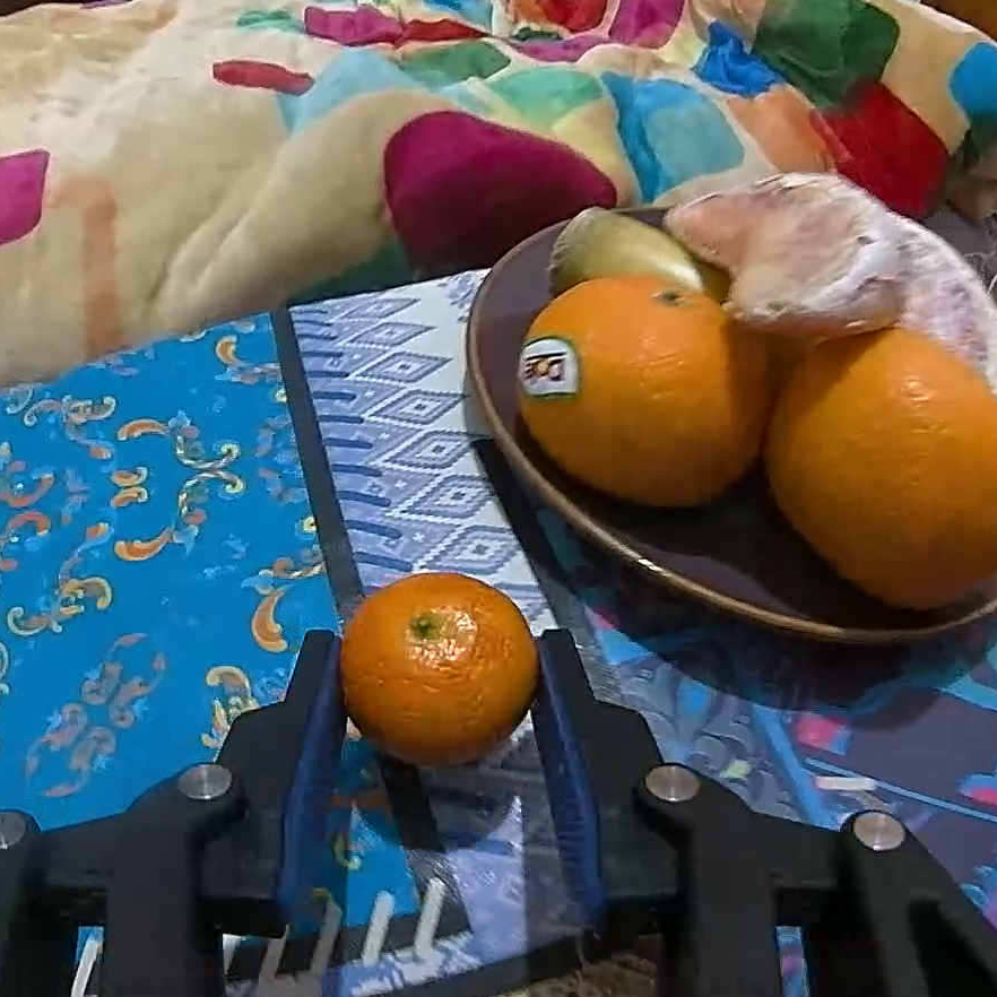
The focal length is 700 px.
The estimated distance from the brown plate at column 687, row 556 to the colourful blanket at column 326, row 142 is 12.8 in.
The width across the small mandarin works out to 1.3 in.
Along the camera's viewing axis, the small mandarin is 4.2 in out.
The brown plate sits 5.9 in from the camera.
